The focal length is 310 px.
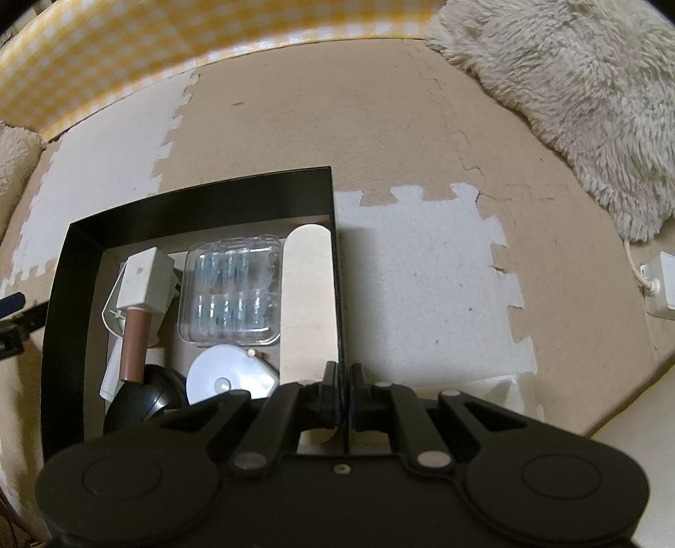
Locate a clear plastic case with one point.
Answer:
(231, 291)

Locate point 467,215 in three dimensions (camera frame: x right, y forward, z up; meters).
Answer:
(0.093, 0.220, 0.058)

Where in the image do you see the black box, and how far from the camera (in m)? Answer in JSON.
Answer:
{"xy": [198, 198], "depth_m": 0.169}

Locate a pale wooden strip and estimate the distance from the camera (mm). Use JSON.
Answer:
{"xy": [308, 295], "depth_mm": 188}

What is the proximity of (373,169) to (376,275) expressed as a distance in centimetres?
9.3

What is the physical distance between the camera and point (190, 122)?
283 millimetres

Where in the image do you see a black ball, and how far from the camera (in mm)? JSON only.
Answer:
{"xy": [139, 405], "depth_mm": 154}

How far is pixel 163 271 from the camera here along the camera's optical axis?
7.20 inches

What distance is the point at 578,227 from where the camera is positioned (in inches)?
8.38

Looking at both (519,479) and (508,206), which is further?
(508,206)

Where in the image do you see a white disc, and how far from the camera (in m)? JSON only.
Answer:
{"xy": [230, 377], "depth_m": 0.170}

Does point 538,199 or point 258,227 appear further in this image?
point 538,199

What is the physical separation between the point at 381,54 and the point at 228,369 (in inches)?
15.10

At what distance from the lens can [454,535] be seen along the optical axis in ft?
0.116

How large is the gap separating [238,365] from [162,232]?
4.43 inches

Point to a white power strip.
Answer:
(660, 287)

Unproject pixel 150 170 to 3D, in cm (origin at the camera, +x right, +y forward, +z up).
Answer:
(-20.3, 26.2, 12.6)

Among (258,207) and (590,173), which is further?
(590,173)

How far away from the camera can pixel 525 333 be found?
0.619 feet

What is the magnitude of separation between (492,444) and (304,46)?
1.509 feet

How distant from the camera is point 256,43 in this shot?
32.0cm

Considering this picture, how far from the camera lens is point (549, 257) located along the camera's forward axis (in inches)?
8.09

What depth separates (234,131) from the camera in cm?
26.8
